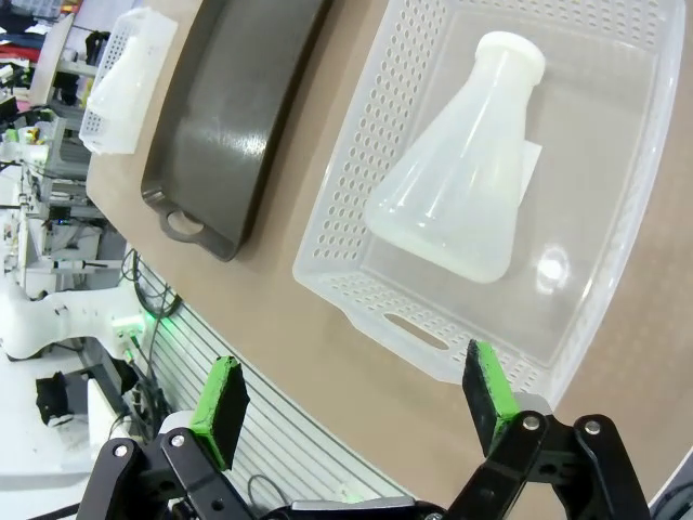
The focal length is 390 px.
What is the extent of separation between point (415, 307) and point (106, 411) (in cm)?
106.7

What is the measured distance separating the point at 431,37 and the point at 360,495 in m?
0.60

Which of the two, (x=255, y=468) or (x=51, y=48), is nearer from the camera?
(x=255, y=468)

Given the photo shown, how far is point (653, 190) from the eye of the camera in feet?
0.70

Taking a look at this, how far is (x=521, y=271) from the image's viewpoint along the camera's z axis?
278 millimetres

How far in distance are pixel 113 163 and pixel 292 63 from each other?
0.55 meters

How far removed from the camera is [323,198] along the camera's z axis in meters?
0.29

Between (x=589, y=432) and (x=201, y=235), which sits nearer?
(x=589, y=432)

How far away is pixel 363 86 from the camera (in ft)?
0.88

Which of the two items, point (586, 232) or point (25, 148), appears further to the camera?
point (25, 148)

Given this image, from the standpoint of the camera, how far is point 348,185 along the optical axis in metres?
0.30

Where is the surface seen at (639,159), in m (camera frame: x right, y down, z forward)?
(0.205, -0.077, 0.216)

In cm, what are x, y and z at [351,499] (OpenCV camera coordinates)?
(0.5, 36.2, 54.7)

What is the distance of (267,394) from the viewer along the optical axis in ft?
2.13

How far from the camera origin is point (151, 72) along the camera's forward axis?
1.950ft

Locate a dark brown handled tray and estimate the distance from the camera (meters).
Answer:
(233,108), 0.468 meters

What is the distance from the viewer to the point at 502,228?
0.23 meters

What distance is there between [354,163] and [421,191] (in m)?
0.08
